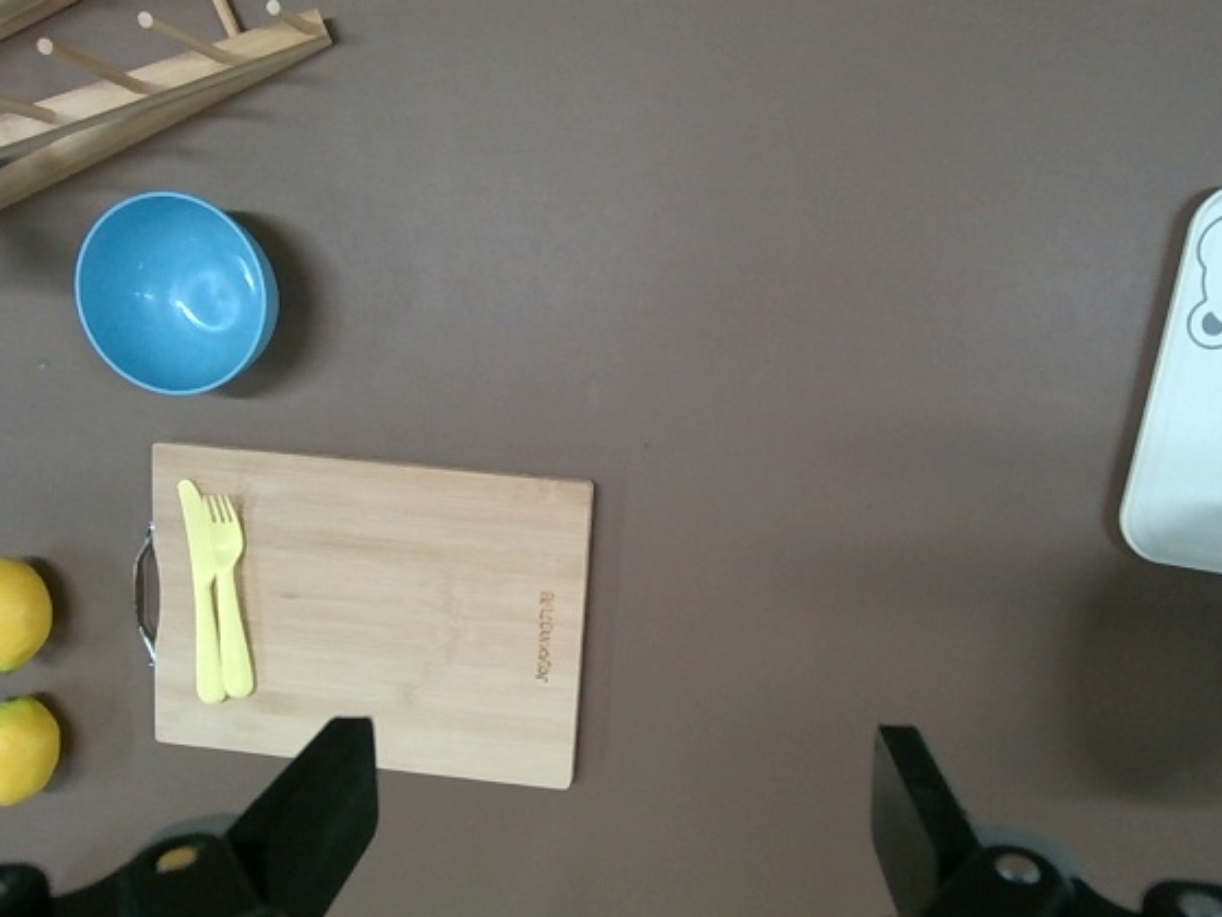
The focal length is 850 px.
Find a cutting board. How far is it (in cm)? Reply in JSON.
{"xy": [413, 594], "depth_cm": 62.4}
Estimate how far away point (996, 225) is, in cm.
58.3
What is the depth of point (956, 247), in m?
0.586
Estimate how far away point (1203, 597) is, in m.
0.611
